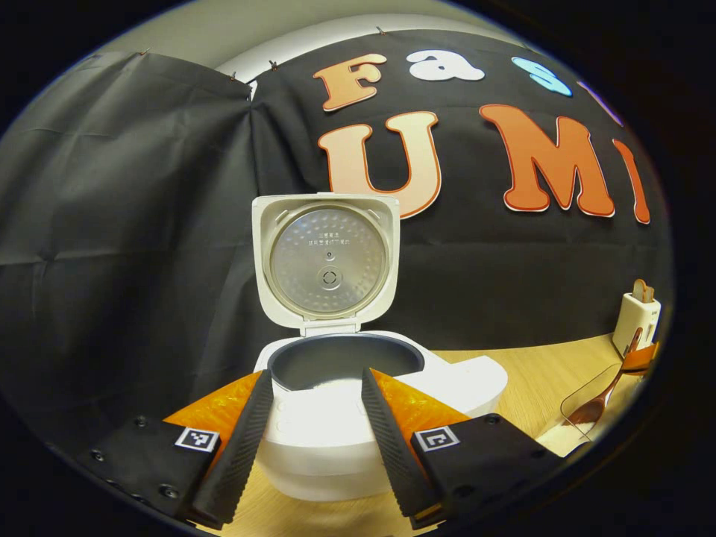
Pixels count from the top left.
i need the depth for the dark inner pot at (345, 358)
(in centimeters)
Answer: 39.8 cm.
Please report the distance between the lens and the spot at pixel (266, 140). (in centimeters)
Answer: 77.1 cm.
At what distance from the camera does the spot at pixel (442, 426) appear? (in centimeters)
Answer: 6.9 cm.
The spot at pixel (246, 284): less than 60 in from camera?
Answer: Yes.
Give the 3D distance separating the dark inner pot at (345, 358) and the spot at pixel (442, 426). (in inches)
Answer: 13.9 in.
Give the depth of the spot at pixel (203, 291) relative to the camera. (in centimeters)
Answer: 57.7 cm.
